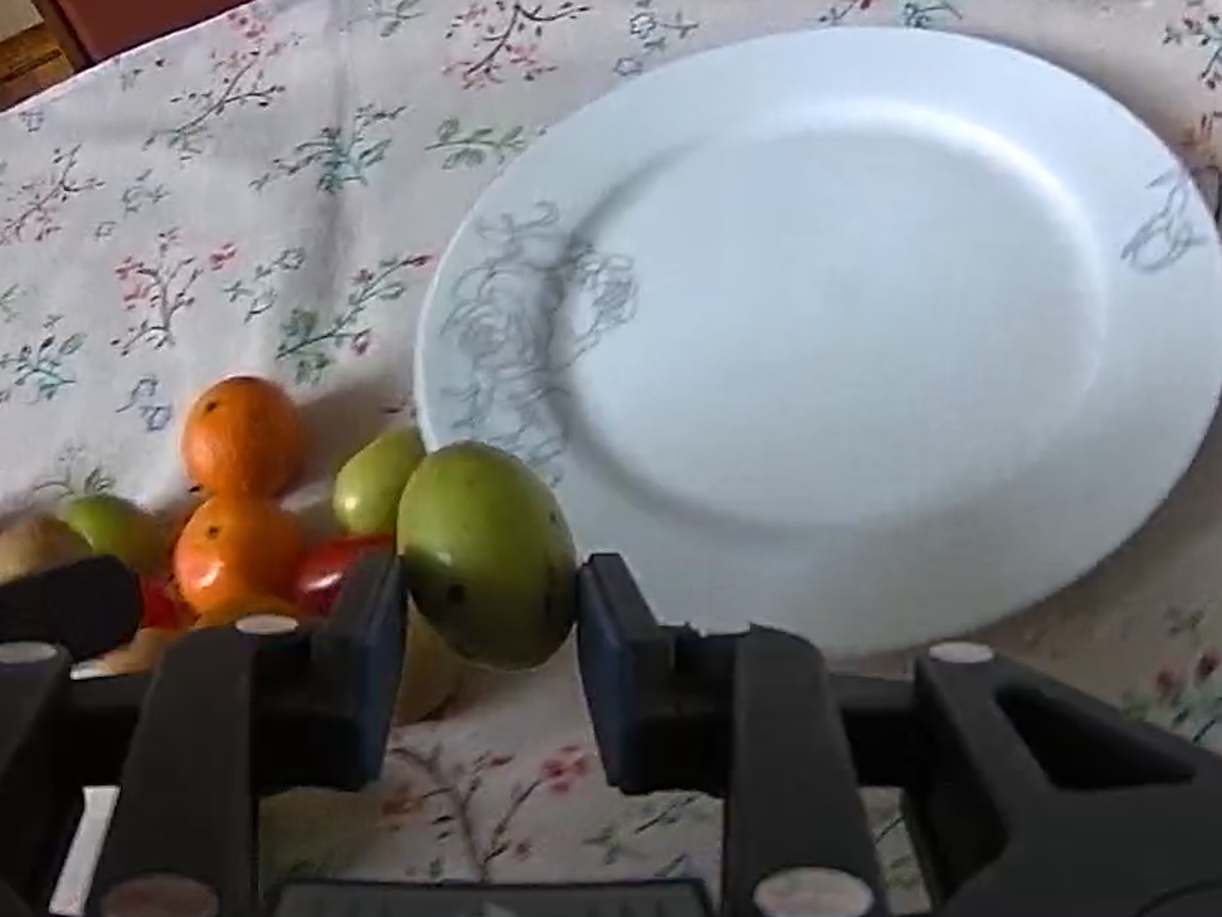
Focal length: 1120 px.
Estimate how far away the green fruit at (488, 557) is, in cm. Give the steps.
True size: about 3.1 cm
Opposite edges: (457, 443), (518, 668)
Apparent size = sqrt((518 - 457)^2 + (668 - 443)^2) = 233 px
Distance from the camera = focal length * true size / apparent size = 1120 * 3.1 / 233 = 14.9 cm
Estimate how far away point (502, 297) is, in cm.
29.8
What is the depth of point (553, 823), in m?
0.207
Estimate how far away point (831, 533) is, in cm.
22.3
